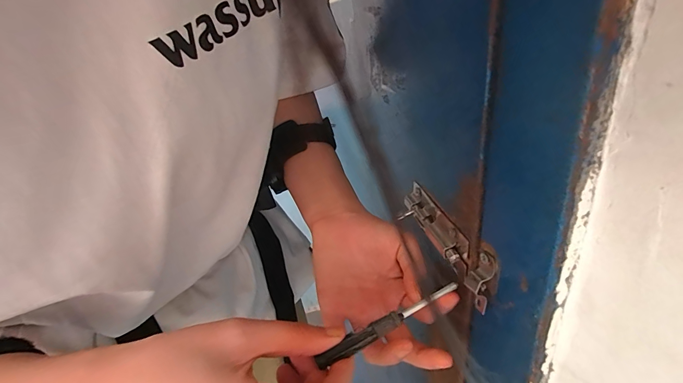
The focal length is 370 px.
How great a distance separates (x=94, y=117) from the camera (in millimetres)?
167

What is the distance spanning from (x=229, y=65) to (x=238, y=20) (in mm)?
24

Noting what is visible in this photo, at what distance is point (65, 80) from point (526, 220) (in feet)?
0.706

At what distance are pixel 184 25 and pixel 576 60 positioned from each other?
166 millimetres

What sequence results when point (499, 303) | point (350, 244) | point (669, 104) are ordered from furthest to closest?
1. point (350, 244)
2. point (499, 303)
3. point (669, 104)

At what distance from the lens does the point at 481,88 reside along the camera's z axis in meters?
0.184

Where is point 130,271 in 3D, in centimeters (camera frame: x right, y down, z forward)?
(-11.4, 4.4, 19.9)

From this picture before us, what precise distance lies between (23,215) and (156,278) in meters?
0.084

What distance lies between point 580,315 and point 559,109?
9.5 centimetres

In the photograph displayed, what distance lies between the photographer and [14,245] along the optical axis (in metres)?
0.157

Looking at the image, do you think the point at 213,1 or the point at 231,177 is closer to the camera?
the point at 213,1

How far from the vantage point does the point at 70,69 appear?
158 mm

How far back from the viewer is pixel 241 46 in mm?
203

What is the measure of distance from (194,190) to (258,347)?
9.4 cm

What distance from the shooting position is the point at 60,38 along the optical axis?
0.153 m

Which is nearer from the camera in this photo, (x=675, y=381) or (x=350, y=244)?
(x=675, y=381)

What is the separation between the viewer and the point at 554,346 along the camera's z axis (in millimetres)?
186

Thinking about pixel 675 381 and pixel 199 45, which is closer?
pixel 675 381

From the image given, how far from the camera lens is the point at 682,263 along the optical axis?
0.118m

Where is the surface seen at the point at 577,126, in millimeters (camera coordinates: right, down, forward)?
(87, -24, 136)

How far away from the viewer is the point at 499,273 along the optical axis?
0.664ft

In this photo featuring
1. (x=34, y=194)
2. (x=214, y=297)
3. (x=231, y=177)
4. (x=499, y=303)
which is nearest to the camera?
(x=34, y=194)

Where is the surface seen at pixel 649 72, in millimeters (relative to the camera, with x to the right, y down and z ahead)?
(98, -38, 117)
